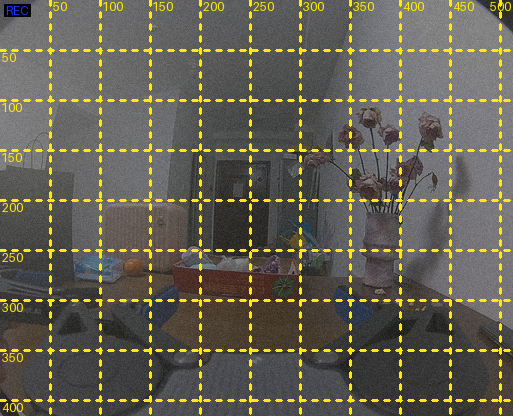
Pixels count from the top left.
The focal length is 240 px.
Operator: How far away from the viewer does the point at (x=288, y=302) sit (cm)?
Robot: 57.7
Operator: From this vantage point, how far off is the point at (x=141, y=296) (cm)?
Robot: 53.0
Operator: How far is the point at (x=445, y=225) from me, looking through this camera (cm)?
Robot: 59.0
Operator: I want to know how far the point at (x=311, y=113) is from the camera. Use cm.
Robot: 332.9
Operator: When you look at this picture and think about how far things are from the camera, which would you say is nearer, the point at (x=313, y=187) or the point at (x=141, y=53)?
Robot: point at (x=141, y=53)
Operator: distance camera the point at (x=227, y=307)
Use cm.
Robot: 52.4
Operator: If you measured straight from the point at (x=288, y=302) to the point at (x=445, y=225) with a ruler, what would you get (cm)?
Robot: 56.5
